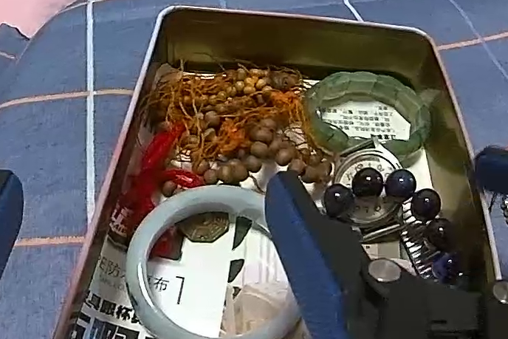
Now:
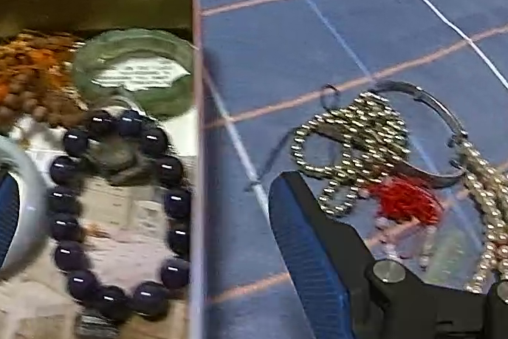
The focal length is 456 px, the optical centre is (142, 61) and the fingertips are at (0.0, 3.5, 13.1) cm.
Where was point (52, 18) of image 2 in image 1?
[262, 47]
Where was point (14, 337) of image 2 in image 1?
out of view
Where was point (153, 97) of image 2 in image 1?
[398, 150]
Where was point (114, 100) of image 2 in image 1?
[369, 154]
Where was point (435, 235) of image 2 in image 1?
out of view
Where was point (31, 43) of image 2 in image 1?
[269, 81]
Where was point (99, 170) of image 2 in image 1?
[353, 229]
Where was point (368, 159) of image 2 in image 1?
out of view
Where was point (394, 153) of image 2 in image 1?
out of view
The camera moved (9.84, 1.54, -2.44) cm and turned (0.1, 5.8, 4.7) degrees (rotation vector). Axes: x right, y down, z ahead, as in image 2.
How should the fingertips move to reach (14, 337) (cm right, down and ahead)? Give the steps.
Same point in image 1: out of view, so can't triangulate
Depth by eye ≈ 14.8 cm
Right of the camera ≈ -4.9 cm
Down from the camera ≈ 10.7 cm
Offset = (right, down, depth) − fingertips = (-4.9, 10.7, 14.8) − (0.0, 3.5, 13.1) = (-4.9, 7.2, 1.7) cm
If I closed now, would that point be between the fingertips? no
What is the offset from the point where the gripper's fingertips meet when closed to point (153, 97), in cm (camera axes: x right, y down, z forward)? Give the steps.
Same point in image 1: (398, 150)
Lens distortion: too large to triangulate
Depth by eye ≈ 22.6 cm
Right of the camera = (x − centre x) × depth ÷ focal length = (153 − 142) × 22.6 ÷ 456 = 0.5 cm
Down from the camera = (y − centre y) × depth ÷ focal length = (97 − 61) × 22.6 ÷ 456 = 1.8 cm
Offset = (right, down, depth) − fingertips = (0.5, 1.8, 22.6) − (0.0, 3.5, 13.1) = (0.5, -1.7, 9.5) cm
If I closed now, would that point be between the fingertips? no
